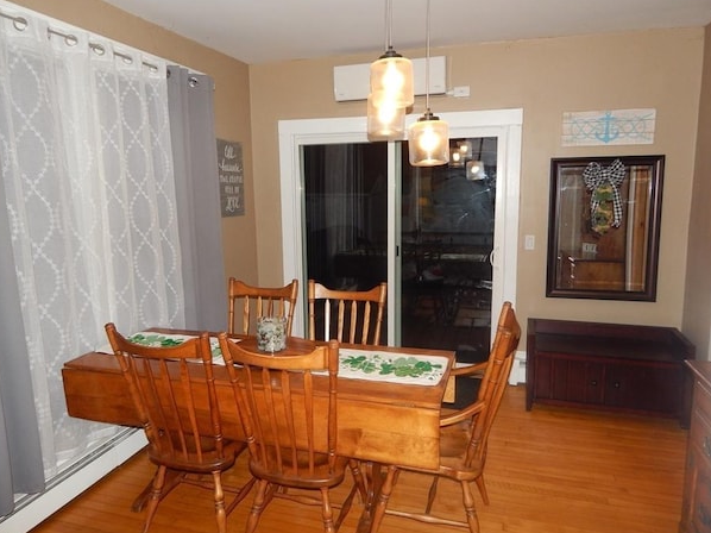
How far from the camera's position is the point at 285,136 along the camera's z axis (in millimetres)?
4002

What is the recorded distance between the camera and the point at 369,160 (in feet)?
13.0

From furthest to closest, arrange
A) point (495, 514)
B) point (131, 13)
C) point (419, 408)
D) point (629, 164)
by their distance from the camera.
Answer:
point (629, 164), point (131, 13), point (495, 514), point (419, 408)

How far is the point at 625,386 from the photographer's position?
3.14 metres

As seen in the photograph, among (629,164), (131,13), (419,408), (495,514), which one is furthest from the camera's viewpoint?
(629,164)

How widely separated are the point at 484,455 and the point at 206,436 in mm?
1145

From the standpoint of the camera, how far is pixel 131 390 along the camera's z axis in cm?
190

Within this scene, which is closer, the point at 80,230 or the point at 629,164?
the point at 80,230

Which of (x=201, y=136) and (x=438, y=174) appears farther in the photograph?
(x=438, y=174)

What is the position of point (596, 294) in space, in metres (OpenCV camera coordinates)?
(1.70, 0.20, 3.55)

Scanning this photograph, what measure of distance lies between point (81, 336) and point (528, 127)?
308cm

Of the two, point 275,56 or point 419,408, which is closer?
point 419,408

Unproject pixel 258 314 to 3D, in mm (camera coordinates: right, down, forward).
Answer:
(-525, 261, 2696)

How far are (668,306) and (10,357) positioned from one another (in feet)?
12.6

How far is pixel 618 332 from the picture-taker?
3.48m

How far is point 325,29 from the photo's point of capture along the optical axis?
123 inches

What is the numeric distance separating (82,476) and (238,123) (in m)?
2.60

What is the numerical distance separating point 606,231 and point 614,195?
247 millimetres

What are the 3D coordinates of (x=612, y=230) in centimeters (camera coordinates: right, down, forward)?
(178, -25, 348)

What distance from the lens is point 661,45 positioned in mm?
3242

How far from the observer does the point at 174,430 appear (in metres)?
2.01

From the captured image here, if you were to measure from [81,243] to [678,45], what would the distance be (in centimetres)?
372

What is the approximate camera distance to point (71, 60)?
2.31 m
